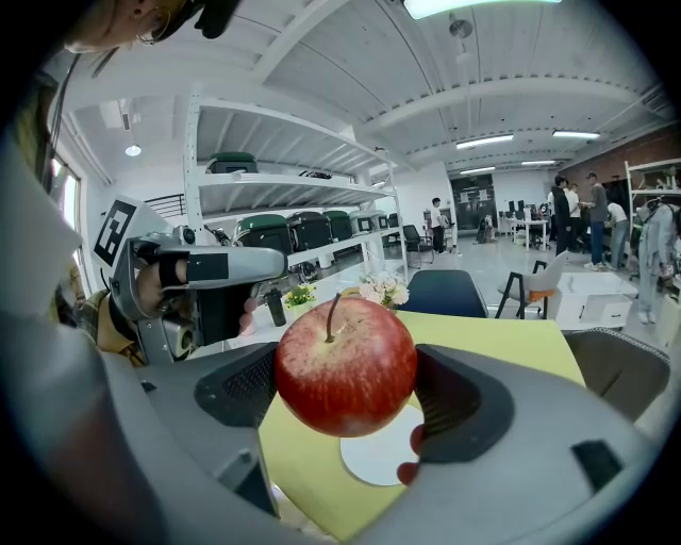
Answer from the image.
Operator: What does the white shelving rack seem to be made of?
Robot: The white shelving rack seems to be made of painted metal.
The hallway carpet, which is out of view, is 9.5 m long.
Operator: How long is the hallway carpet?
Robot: The hallway carpet is 9.5 m long.
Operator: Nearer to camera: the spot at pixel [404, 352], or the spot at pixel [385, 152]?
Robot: The spot at pixel [404, 352]
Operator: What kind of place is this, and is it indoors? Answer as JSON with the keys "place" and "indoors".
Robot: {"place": "workshop or office", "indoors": true}
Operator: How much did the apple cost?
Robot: I can't tell the apple's price from the photo.
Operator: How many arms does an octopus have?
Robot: An octopus has eight arms.
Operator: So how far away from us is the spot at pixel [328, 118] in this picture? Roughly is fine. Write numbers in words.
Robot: One thousand six hundred eighty-nine millimetres
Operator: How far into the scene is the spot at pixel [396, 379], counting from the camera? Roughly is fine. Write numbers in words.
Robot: Sixty millimetres
